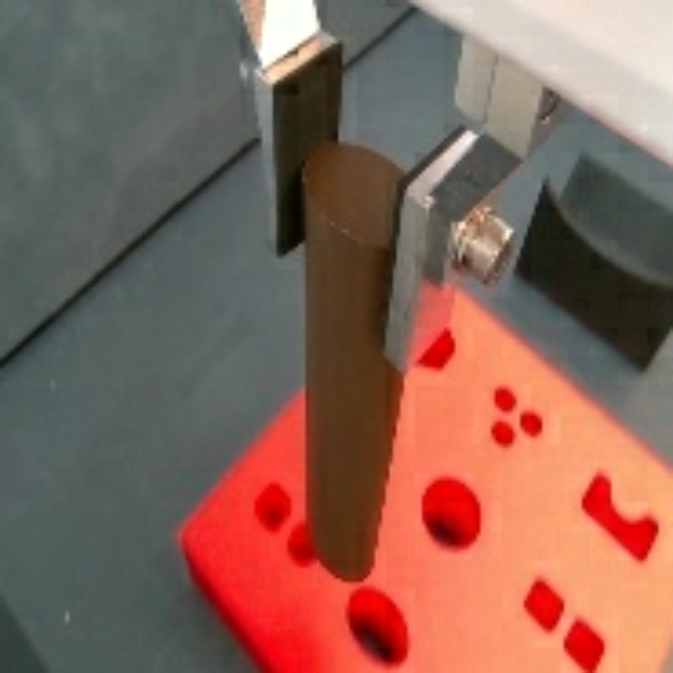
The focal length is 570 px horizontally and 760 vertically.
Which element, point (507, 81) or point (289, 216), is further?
point (289, 216)

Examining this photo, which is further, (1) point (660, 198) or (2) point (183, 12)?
(1) point (660, 198)

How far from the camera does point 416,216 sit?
0.114 meters

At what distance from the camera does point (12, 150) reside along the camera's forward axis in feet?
1.376

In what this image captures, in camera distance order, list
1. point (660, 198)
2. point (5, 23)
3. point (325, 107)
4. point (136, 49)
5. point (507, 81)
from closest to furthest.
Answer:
1. point (507, 81)
2. point (325, 107)
3. point (5, 23)
4. point (136, 49)
5. point (660, 198)

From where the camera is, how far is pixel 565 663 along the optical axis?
0.960 feet

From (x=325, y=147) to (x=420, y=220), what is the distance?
0.138ft

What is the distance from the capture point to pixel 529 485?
1.119 feet

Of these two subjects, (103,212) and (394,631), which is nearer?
(394,631)

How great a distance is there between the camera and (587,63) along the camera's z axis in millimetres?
69

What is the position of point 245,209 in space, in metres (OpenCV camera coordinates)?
(-0.081, -0.084, 0.511)

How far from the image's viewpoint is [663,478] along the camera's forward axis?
34.9 cm

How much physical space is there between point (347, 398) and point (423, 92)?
49.5 cm

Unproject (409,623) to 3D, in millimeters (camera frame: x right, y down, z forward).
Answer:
(39, 115, 298)

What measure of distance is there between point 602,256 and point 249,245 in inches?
10.95

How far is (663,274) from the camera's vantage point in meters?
0.495

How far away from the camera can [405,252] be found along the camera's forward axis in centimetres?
12.1

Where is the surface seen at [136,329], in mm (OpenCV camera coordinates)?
(-157, -4, 442)

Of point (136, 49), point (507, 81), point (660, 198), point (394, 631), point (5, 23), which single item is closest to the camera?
point (507, 81)

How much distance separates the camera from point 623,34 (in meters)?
0.066

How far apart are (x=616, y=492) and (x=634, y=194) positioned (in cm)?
24.6

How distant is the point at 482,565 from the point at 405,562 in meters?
0.043

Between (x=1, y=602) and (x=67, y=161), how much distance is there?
0.818 feet
